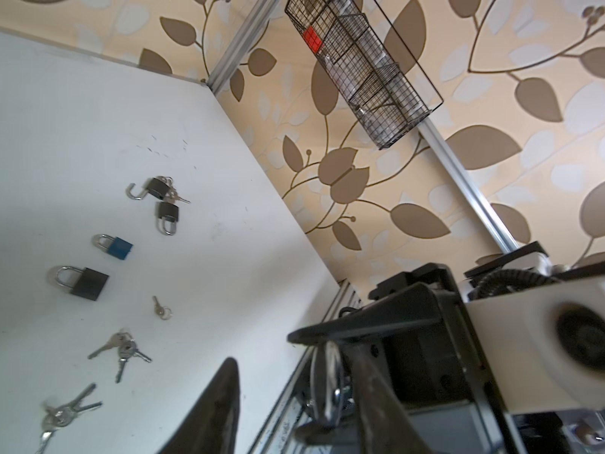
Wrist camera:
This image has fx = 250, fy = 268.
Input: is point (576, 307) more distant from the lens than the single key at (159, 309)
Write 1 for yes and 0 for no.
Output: 0
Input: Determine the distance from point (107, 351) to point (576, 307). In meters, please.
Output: Looks like 0.399 meters.
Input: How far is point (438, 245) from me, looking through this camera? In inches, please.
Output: Roughly 27.0 inches.
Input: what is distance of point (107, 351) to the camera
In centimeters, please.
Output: Approximately 29.4 centimeters.
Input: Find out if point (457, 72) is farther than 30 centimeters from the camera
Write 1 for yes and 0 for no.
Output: 1
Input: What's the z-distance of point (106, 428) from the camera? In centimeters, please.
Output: Estimated at 26.3 centimeters.
